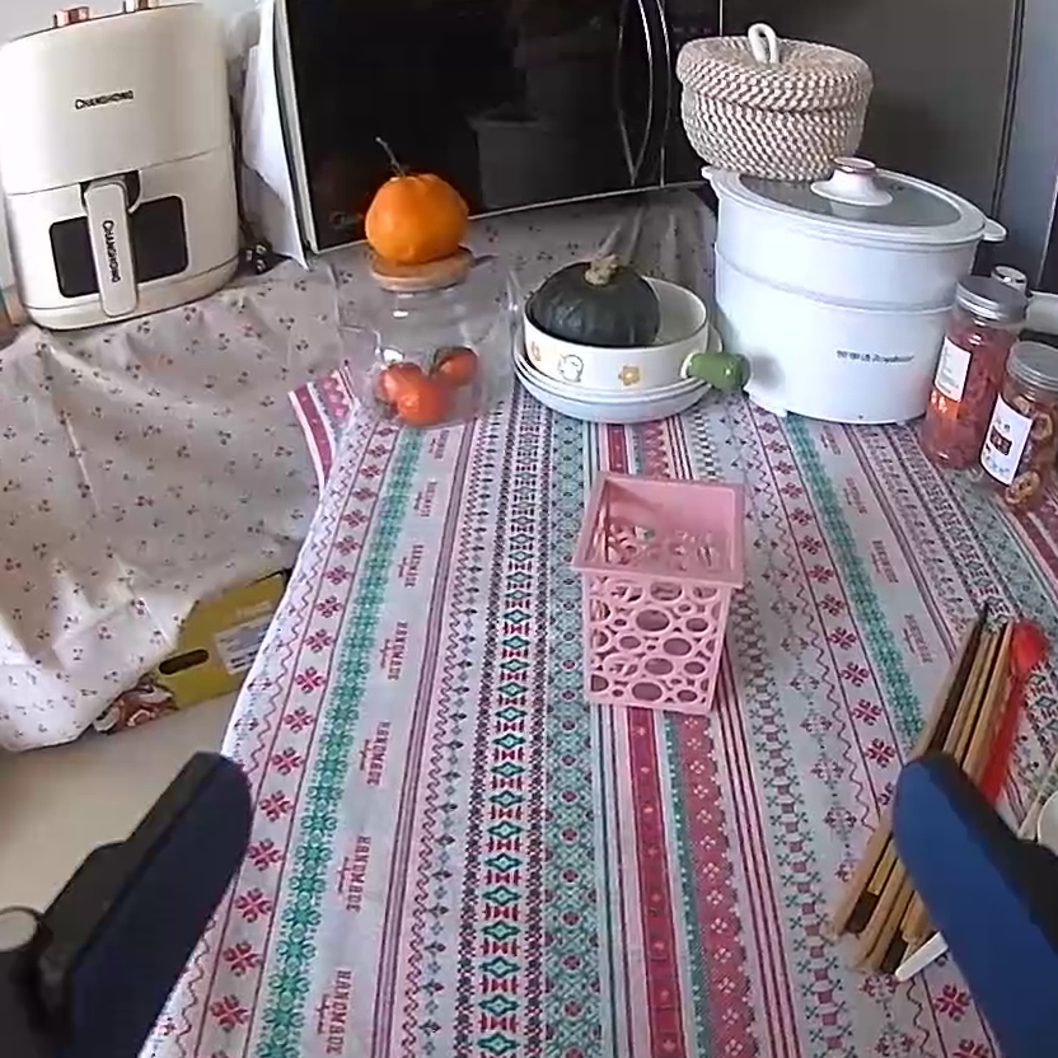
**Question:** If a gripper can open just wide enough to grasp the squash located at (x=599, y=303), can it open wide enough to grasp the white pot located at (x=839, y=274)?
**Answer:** no

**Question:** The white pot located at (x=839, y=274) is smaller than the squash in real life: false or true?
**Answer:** false

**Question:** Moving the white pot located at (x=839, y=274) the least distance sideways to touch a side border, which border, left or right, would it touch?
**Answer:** right

